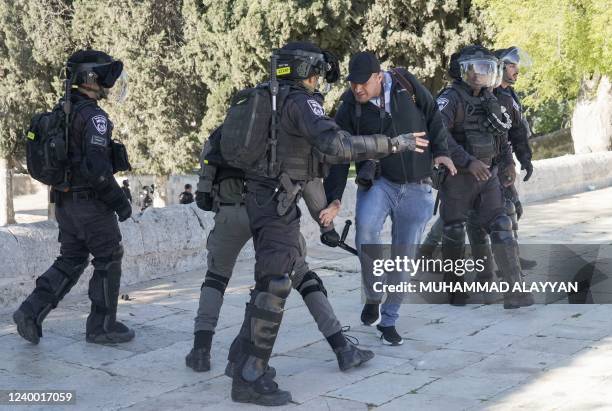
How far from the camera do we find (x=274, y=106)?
5.14 meters

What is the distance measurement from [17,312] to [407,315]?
2.76m

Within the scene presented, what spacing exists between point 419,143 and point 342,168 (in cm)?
88

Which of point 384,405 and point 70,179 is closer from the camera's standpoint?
point 384,405

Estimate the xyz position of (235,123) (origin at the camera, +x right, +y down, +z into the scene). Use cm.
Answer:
(-38, -44, 520)

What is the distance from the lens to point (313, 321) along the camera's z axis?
693 centimetres

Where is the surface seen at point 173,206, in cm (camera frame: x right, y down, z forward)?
(-123, 1, 898)

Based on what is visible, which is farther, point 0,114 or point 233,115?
point 0,114

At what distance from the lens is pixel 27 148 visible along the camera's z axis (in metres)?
6.25

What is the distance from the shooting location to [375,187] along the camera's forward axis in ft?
20.8

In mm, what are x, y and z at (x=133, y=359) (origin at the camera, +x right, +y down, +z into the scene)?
(-1070, 955, 5977)

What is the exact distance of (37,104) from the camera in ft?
119

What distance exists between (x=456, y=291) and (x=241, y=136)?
2.96m

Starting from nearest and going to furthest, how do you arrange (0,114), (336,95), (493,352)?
(493,352), (336,95), (0,114)

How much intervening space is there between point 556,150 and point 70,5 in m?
20.2

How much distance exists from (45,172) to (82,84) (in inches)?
24.4

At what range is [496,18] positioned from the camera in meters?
23.7

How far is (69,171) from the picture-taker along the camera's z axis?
20.2 feet

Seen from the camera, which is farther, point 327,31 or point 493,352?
point 327,31

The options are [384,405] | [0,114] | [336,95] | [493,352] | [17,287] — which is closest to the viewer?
[384,405]

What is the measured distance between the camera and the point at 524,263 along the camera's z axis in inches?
351

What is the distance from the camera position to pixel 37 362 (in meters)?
5.91

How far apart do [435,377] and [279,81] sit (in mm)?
1891
